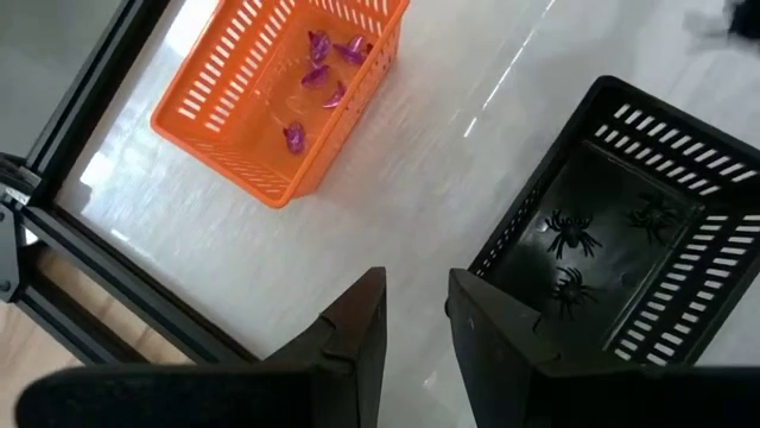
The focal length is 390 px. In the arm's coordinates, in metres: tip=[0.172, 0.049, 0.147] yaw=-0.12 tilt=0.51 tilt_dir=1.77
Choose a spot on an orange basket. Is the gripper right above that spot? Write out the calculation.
Orange basket: at (235, 96)
Going straight down, the gripper lands at: (437, 275)
Offset right in the image ≈ -0.148 m
Offset up in the image ≈ 0.132 m
Image right, in the arm's axes = (cos(yaw), sin(yaw)) = (cos(-0.12), sin(-0.12)) = (0.993, -0.120)
Image up, in the arm's axes = (-sin(yaw), cos(yaw)) = (0.120, 0.993)
Move = offset right * image right + offset up * image up = -0.148 * (0.993, -0.120) + 0.132 * (0.120, 0.993) = (-0.131, 0.149) m
Target = tip + move = (0.172, 0.049) + (-0.131, 0.149) = (0.041, 0.198) m
Length of the move = sqrt((-0.131)^2 + 0.149^2) = 0.198 m
Lined up (within 0.02 m)? 0.198 >= 0.02, so no
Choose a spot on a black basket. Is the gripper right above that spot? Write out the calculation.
Black basket: at (643, 168)
Going straight down, the gripper lands at: (437, 275)
Offset right in the image ≈ 0.129 m
Offset up in the image ≈ 0.067 m
Image right, in the arm's axes = (cos(yaw), sin(yaw)) = (cos(-0.12), sin(-0.12)) = (0.993, -0.120)
Image up, in the arm's axes = (-sin(yaw), cos(yaw)) = (0.120, 0.993)
Move = offset right * image right + offset up * image up = 0.129 * (0.993, -0.120) + 0.067 * (0.120, 0.993) = (0.136, 0.051) m
Target = tip + move = (0.172, 0.049) + (0.136, 0.051) = (0.308, 0.100) m
Length of the move = sqrt(0.136^2 + 0.051^2) = 0.145 m
Lined up (within 0.02 m)? 0.145 >= 0.02, so no
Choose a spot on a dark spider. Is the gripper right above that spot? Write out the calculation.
Dark spider: at (653, 219)
Going straight down, the gripper lands at: (437, 275)
Offset right in the image ≈ 0.135 m
Offset up in the image ≈ 0.034 m
Image right, in the arm's axes = (cos(yaw), sin(yaw)) = (cos(-0.12), sin(-0.12)) = (0.993, -0.120)
Image up, in the arm's axes = (-sin(yaw), cos(yaw)) = (0.120, 0.993)
Move = offset right * image right + offset up * image up = 0.135 * (0.993, -0.120) + 0.034 * (0.120, 0.993) = (0.138, 0.018) m
Target = tip + move = (0.172, 0.049) + (0.138, 0.018) = (0.310, 0.067) m
Length of the move = sqrt(0.138^2 + 0.018^2) = 0.139 m
Lined up (within 0.02 m)? 0.139 >= 0.02, so no
